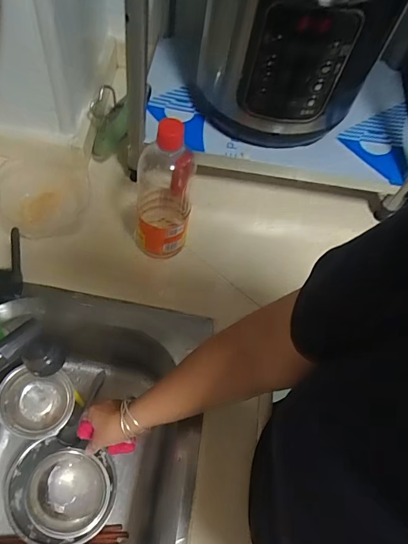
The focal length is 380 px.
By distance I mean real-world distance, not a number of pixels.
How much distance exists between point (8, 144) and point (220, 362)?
24.95 inches

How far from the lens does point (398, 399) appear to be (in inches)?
12.29

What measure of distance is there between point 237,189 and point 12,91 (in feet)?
1.427

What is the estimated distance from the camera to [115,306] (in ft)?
1.957

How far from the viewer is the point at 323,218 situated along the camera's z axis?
0.788 metres

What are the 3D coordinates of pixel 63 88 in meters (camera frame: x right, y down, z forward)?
(-0.248, -0.306, 0.683)

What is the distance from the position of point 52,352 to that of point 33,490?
293 millimetres

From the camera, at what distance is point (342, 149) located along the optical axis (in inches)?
29.49

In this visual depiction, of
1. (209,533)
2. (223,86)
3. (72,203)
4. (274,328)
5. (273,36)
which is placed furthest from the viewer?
(223,86)

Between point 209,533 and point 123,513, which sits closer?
point 209,533

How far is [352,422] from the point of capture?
0.313 m

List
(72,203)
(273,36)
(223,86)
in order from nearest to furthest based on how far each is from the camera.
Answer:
1. (273,36)
2. (72,203)
3. (223,86)

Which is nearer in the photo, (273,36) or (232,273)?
(273,36)

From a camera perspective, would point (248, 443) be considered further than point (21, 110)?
No

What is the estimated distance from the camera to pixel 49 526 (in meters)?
0.494

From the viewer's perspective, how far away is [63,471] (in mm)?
567

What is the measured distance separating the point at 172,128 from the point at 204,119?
0.250m

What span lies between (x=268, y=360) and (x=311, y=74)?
413 millimetres

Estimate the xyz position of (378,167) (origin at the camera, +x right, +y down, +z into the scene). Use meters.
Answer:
(0.290, -0.165, 0.739)

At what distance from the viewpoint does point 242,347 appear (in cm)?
38.6

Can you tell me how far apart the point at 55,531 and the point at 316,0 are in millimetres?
794

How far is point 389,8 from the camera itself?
0.600m

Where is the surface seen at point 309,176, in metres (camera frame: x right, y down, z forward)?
(0.173, -0.152, 0.722)
